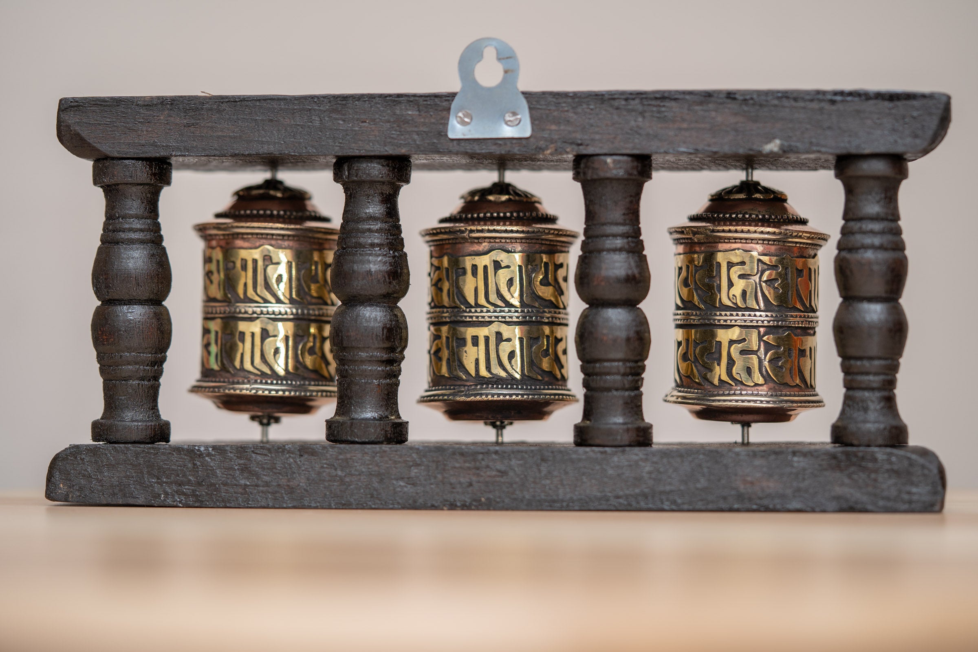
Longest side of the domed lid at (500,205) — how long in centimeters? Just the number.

3.7

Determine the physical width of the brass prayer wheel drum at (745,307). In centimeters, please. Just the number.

4.3

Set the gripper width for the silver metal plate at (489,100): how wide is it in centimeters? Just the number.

2.1

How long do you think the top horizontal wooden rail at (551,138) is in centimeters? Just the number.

26.4

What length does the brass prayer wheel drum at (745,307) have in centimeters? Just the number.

7.6

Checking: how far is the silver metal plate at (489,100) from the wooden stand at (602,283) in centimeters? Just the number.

6.4

